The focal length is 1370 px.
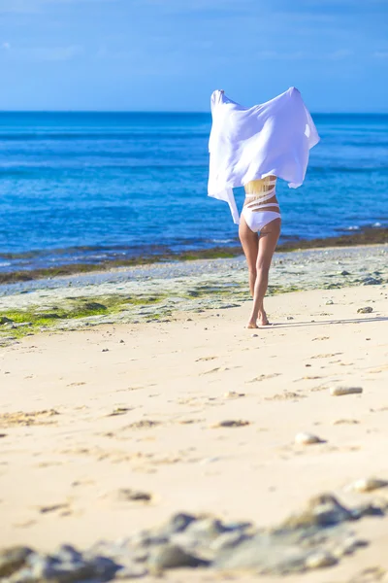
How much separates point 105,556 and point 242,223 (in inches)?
363

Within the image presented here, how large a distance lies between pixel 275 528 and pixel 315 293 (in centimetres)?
1340

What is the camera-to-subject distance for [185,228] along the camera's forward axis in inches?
1572

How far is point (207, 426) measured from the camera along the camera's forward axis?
26.0 feet

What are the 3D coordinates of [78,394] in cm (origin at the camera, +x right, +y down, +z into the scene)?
(-87, 77, 1023)

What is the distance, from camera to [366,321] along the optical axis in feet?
45.2

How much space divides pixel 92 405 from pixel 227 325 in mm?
5643

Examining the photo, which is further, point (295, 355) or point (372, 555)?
point (295, 355)

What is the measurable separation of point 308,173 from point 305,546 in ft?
236

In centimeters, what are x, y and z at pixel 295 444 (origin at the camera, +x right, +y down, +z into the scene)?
(52, 79, 702)

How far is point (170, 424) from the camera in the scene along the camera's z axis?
814cm

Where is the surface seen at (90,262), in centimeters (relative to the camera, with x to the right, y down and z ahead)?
(-226, -63, 2995)

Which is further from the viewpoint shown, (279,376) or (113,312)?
(113,312)

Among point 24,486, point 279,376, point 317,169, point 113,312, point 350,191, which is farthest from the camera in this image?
point 317,169

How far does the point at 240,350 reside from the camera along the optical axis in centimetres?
1221

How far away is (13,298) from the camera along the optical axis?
2151 centimetres

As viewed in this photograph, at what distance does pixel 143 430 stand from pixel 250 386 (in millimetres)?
1841

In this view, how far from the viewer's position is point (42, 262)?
3049 cm

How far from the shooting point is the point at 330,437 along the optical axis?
7.13 m

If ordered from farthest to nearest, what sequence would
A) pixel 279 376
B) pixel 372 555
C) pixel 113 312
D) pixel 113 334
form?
pixel 113 312 → pixel 113 334 → pixel 279 376 → pixel 372 555

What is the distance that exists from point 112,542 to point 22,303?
1496 centimetres

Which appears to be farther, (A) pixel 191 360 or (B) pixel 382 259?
(B) pixel 382 259

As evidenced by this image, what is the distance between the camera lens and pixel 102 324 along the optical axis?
16.2 meters
